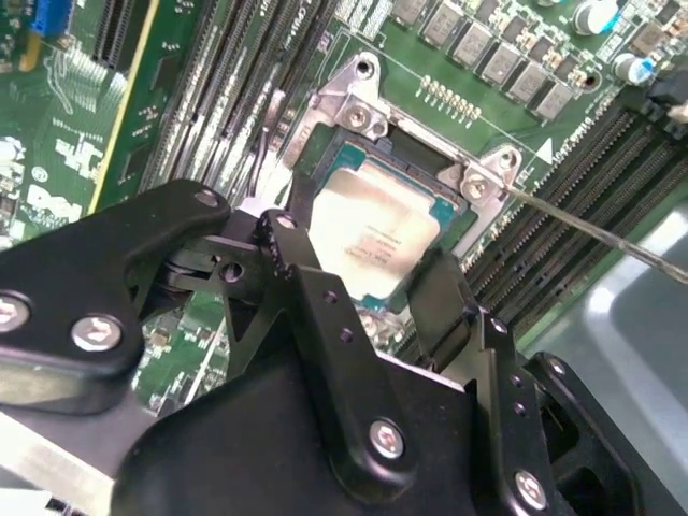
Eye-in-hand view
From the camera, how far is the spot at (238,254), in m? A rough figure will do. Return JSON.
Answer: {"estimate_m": 0.11}
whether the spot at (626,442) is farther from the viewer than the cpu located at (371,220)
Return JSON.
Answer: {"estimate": false}
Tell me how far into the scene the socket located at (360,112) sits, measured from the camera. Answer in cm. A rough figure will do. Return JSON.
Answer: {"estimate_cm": 13}
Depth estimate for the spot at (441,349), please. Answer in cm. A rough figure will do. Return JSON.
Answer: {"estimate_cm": 12}
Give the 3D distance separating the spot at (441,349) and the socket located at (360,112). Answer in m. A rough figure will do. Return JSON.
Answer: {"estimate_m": 0.08}
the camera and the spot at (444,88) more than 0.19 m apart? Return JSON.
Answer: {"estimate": false}
